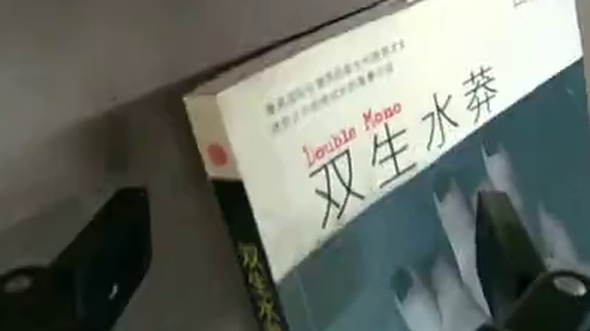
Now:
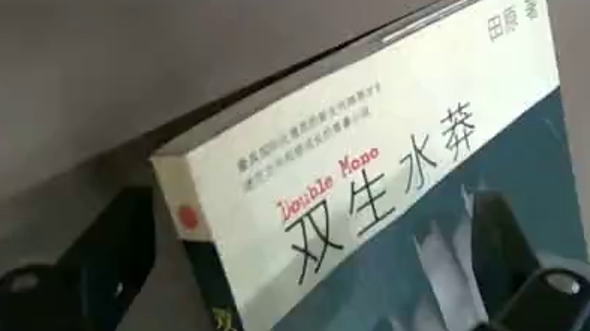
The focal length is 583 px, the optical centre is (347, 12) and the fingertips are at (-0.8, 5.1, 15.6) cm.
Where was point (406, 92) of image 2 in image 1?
[429, 51]
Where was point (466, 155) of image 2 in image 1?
[487, 117]
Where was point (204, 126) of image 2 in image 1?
[232, 73]
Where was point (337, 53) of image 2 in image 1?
[361, 13]
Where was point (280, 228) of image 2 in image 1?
[305, 173]
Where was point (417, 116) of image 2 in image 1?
[439, 75]
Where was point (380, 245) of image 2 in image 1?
[401, 198]
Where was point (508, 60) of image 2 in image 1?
[531, 27]
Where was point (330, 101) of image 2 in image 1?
[355, 54]
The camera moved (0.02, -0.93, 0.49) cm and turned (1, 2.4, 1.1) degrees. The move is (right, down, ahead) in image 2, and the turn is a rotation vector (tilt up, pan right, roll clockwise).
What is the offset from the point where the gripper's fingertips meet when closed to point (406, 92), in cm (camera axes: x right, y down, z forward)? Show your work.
Match in image 1: (429, 51)
Lens distortion: small
Corrected for the turn = (429, 51) rotated by (-1, -2.4, -1.1) degrees = (405, 60)
Disparity in y = 60 - 92 = -32 px
Pixels from centre = 60 - 12 = 48 px
Depth = (focal length × move down - pixels from centre × move ahead) / disparity = (583 × (-0.93) - 48 × 0.49) / (-32) = (-542.19 - 23.52) / (-32) = -565.71 / (-32) = 17.7 cm
Right of the camera = (x - centre x) × depth / focal length = (406 - 347) × 17.7 / 583 = 1.8 cm
Down from the camera = (y - centre y) × depth / focal length = (92 - 12) × 17.7 / 583 = 2.4 cm
From the fingertips = (right, down, depth) - fingertips = (1.8, 2.4, 17.7) - (-0.8, 5.1, 15.6) = (2.6, -2.7, 2.1) cm
Between the fingers? no
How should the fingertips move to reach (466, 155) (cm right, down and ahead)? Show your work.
Match in image 1: (487, 117)
Lens distortion: small
Corrected for the turn = (487, 117) rotated by (-1, -2.4, -1.1) degrees = (464, 124)
Disparity in y = 124 - 155 = -31 px
Pixels from centre = 124 - 12 = 112 px
Depth = (focal length × move down - pixels from centre × move ahead) / disparity = (583 × (-0.93) - 112 × 0.49) / (-31) = (-542.19 - 54.88) / (-31) = -597.07 / (-31) = 19.3 cm
Right of the camera = (x - centre x) × depth / focal length = (466 - 347) × 19.3 / 583 = 3.9 cm
Down from the camera = (y - centre y) × depth / focal length = (155 - 12) × 19.3 / 583 = 4.7 cm
From the fingertips = (right, down, depth) - fingertips = (3.9, 4.7, 19.3) - (-0.8, 5.1, 15.6) = (4.7, -0.4, 3.7) cm
Between the fingers? no
